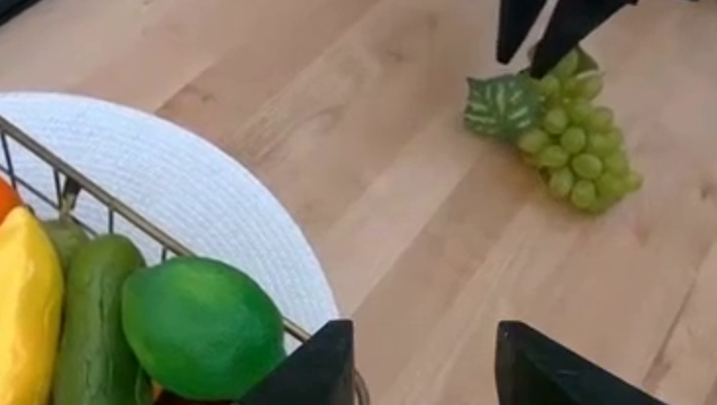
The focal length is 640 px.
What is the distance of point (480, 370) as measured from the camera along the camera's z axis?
1.345 feet

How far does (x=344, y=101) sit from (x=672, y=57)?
0.318 meters

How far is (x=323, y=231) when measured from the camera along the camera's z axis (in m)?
0.426

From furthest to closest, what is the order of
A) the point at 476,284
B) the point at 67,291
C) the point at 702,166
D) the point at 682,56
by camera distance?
the point at 682,56
the point at 702,166
the point at 476,284
the point at 67,291

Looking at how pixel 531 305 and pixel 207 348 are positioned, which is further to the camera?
pixel 531 305

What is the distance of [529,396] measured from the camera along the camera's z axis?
85 mm

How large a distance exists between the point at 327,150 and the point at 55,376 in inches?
9.79

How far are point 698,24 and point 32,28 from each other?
1.869 ft

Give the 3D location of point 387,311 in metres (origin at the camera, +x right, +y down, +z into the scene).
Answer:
(0.019, 0.071, 0.412)

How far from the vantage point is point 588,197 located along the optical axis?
460 millimetres

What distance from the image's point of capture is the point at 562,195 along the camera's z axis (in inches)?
18.41

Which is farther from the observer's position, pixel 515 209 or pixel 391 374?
pixel 515 209

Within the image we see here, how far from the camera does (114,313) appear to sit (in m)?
0.254

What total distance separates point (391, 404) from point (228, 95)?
0.237 meters

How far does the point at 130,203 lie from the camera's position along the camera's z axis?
0.397 m

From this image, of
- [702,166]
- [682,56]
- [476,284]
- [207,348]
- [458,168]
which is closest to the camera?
[207,348]

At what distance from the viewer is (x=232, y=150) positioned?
43.4 cm

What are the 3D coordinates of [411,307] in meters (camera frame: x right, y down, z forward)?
(0.035, 0.070, 0.418)

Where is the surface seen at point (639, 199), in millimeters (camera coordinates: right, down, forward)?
(223, -2, 502)

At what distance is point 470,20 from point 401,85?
9.6cm

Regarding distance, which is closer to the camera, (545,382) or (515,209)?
(545,382)

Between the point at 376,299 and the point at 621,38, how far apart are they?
0.345 meters

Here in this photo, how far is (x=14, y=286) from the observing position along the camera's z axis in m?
0.247
